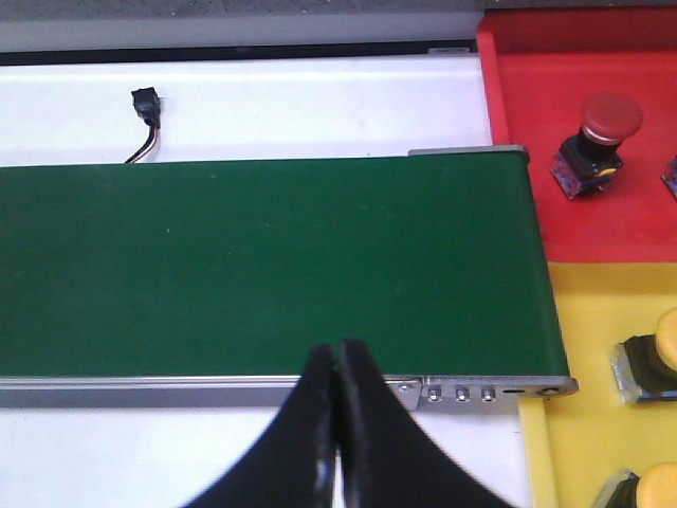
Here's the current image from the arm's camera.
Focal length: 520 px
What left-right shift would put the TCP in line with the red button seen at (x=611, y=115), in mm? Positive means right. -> 176
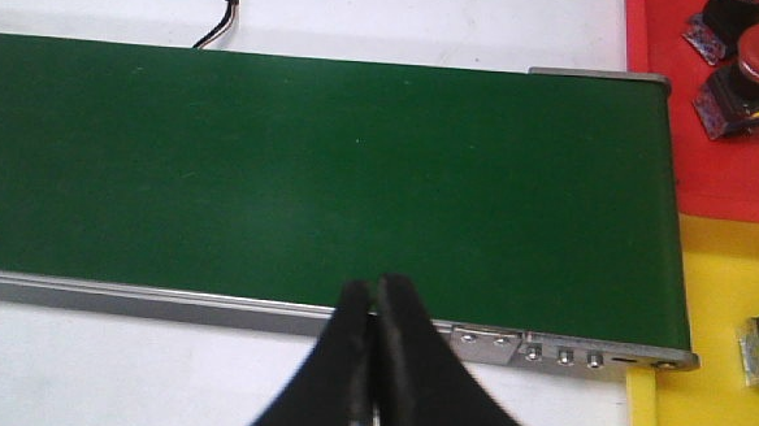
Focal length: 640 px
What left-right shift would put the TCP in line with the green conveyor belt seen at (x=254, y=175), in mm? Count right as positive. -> -70
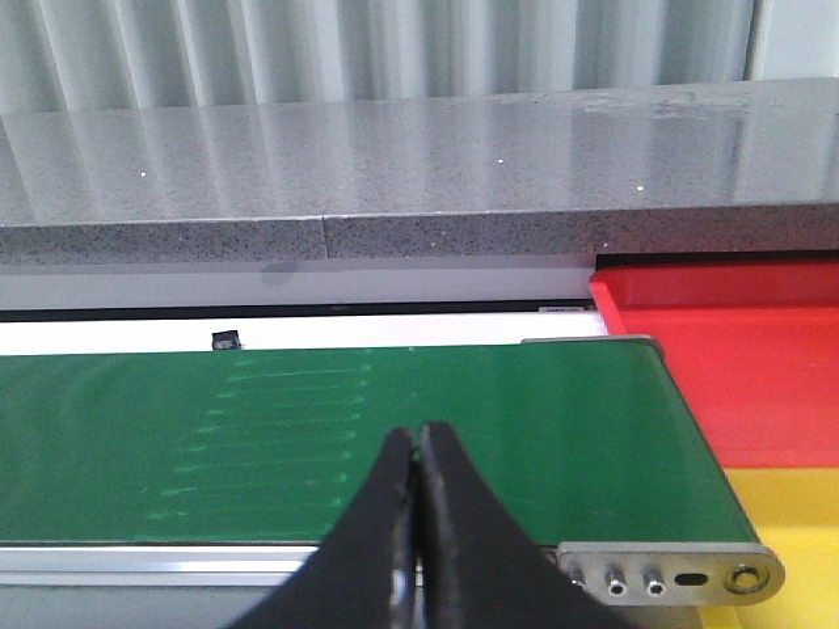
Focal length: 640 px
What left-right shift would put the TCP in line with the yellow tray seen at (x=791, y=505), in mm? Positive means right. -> 184
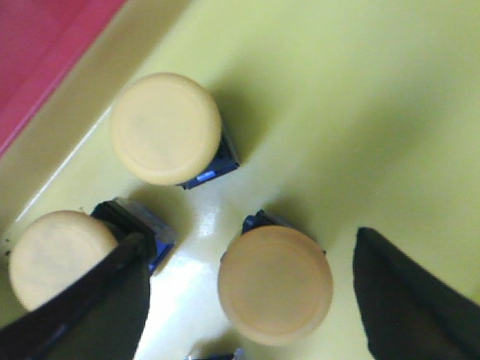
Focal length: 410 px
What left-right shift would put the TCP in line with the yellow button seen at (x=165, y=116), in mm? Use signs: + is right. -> -31
